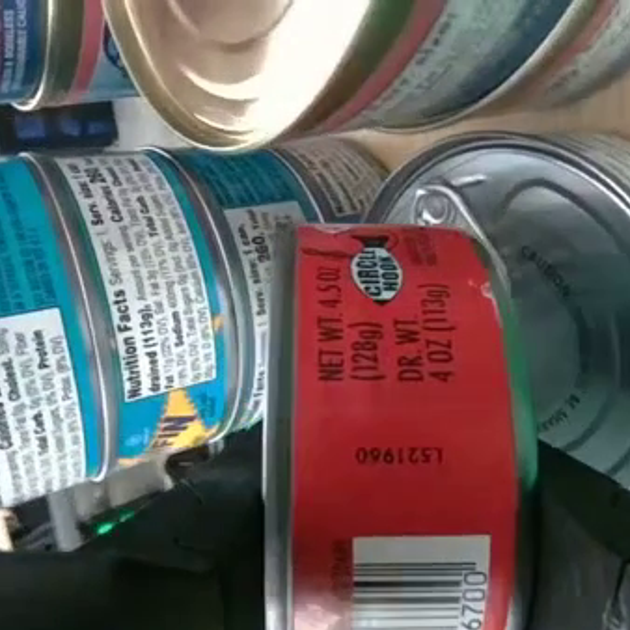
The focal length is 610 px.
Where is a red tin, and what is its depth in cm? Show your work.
Pixel: (397, 438)
Opposite edges: (276, 448), (522, 448)
Apparent size = 522 - 276 = 246 px
Physical size: about 3.1 cm
Depth = focal length * physical size / apparent size = 610 * 3.1 / 246 = 7.7 cm
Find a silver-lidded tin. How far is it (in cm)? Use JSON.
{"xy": [593, 297], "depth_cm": 10.6}
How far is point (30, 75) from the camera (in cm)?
14.5
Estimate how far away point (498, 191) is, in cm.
11.4
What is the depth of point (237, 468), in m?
0.081
